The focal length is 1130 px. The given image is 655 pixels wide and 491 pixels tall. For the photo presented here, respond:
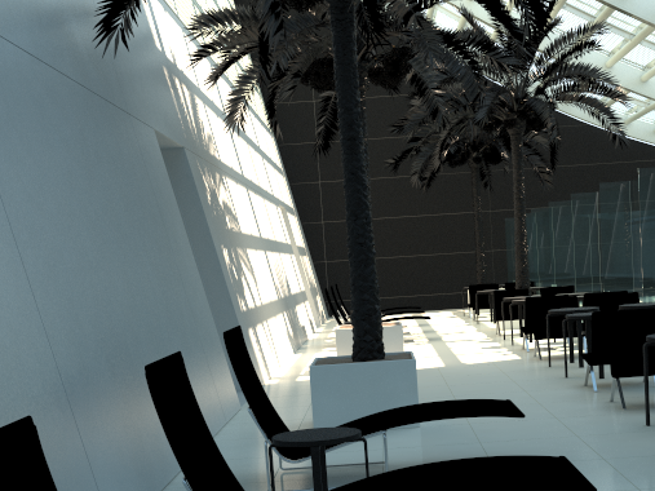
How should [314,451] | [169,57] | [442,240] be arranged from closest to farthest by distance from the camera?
[314,451], [169,57], [442,240]

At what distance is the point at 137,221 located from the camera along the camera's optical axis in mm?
10461

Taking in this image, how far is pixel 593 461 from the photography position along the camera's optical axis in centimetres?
803

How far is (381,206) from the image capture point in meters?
35.7

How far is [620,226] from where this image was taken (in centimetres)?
1876

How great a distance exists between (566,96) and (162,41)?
10.8 metres

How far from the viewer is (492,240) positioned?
116 feet

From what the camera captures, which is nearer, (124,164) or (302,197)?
(124,164)

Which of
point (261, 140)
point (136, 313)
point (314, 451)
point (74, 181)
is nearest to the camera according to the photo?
point (314, 451)

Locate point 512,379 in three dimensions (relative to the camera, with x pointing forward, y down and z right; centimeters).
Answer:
(1400, 167, 232)

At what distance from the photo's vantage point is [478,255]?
32.4 meters

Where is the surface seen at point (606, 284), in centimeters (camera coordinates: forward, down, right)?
(1876, 65, 468)

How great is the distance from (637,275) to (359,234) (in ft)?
29.1

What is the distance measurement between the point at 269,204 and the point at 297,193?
1002cm

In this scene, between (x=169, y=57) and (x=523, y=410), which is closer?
(x=523, y=410)

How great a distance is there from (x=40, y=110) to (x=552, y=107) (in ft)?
50.7

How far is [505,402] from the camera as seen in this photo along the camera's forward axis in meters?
8.40

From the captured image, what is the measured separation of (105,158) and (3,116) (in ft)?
8.59

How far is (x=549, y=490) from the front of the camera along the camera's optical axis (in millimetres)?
5043

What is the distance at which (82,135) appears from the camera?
937 cm

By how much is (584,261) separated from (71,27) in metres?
13.5

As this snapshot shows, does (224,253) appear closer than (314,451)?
No

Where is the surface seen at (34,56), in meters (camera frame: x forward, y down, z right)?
(8.66, -1.35, -2.13)
